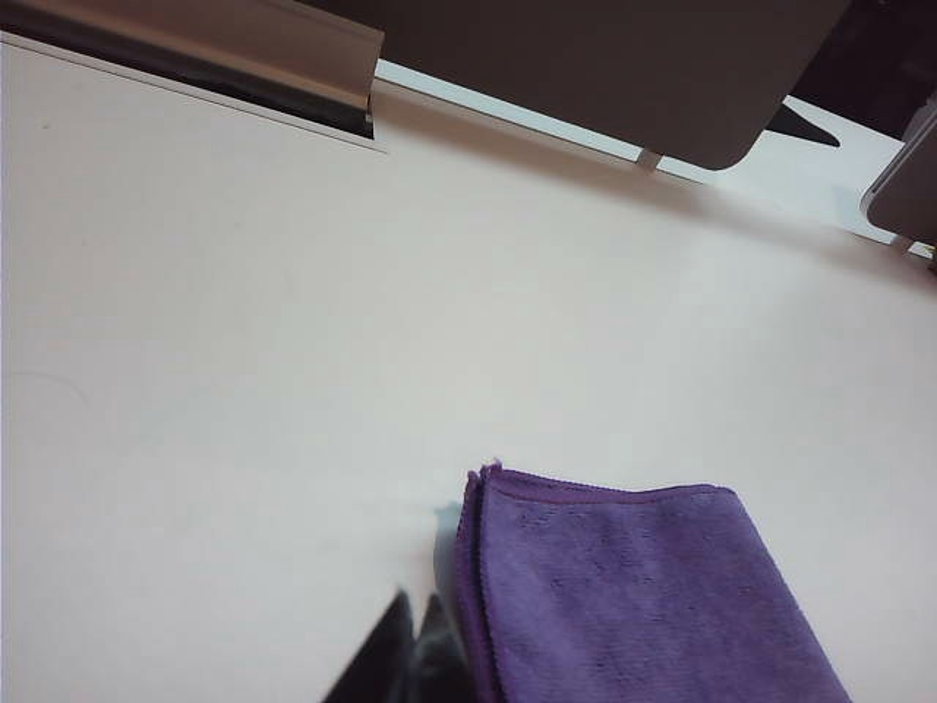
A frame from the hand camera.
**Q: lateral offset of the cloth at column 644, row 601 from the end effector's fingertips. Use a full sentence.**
The side offset from the fingertips to the cloth at column 644, row 601 works out to 8 centimeters to the right.

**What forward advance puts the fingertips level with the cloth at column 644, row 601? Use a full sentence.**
The axial distance from the jaws to the cloth at column 644, row 601 is 13 centimeters.

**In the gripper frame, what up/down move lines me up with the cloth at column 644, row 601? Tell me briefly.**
It's 14 centimeters down.

